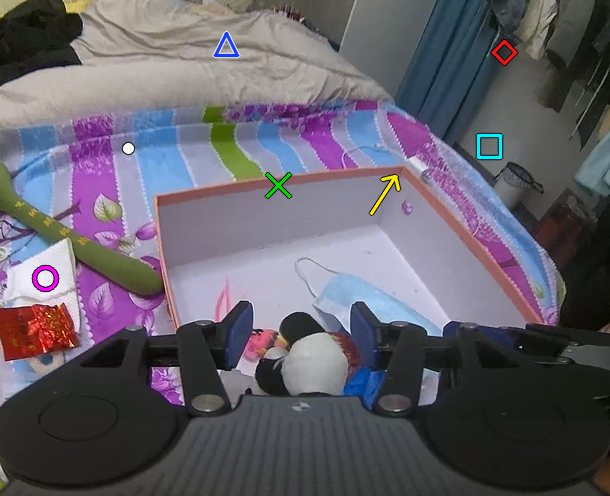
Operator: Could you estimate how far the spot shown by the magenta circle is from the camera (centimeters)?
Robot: 28 cm
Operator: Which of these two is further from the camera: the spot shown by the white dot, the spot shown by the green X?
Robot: The spot shown by the white dot
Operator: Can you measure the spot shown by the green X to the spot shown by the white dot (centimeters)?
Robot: 31 cm
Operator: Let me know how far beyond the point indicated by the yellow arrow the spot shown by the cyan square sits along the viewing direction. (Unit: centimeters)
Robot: 149 cm
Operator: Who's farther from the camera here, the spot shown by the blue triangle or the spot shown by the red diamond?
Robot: The spot shown by the red diamond
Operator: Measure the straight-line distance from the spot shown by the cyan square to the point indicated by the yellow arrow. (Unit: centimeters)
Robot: 201 cm
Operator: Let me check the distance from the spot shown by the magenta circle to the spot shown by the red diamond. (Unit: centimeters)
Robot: 244 cm
